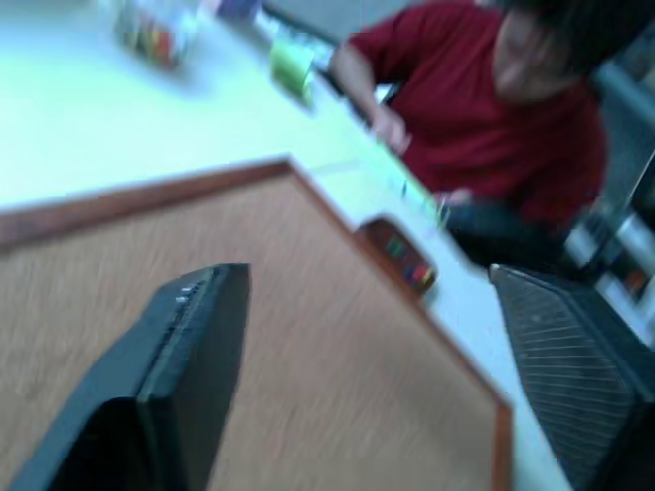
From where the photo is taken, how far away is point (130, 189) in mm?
228

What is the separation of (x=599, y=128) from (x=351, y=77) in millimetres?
540

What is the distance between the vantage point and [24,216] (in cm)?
17.3

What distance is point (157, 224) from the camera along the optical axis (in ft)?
0.74

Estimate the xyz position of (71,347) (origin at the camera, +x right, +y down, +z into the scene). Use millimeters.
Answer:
(-100, 39, 157)

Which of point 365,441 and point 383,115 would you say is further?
point 383,115

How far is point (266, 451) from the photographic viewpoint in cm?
18.2

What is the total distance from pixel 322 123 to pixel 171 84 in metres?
0.26

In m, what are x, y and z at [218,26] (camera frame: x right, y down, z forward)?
(-0.148, -0.306, 0.550)

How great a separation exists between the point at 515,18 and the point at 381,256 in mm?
581

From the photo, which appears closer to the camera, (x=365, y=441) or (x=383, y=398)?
(x=365, y=441)

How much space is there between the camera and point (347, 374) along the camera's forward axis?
24.9 centimetres

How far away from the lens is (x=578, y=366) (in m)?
0.07

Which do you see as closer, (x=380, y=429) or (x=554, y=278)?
(x=554, y=278)

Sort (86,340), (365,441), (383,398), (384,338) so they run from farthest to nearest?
(384,338)
(383,398)
(365,441)
(86,340)

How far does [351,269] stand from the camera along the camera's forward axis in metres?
0.33

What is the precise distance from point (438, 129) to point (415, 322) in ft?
2.14

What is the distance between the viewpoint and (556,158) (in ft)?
2.77

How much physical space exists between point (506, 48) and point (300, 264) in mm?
695

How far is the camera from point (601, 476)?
0.06 meters

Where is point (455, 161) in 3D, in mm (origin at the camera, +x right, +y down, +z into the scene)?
(282, -189, 878)

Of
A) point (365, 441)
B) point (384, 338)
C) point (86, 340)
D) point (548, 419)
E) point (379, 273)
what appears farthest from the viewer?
point (379, 273)

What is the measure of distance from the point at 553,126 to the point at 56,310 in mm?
925
